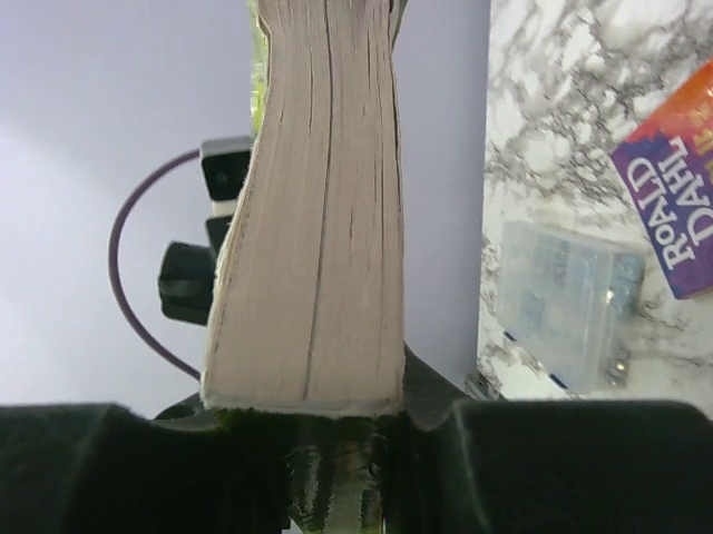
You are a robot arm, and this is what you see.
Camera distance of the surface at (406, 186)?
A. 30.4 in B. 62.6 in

A. 30.4 in

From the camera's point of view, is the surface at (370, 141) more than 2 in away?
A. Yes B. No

A. Yes

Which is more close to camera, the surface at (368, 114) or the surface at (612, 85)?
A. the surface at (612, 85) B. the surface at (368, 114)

B. the surface at (368, 114)

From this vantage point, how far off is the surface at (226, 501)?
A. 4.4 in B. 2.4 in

B. 2.4 in

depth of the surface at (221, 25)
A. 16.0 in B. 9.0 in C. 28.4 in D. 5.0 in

C. 28.4 in

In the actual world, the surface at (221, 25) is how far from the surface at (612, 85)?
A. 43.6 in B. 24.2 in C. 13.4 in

B. 24.2 in

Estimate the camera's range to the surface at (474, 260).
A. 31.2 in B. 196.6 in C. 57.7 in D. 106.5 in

A. 31.2 in

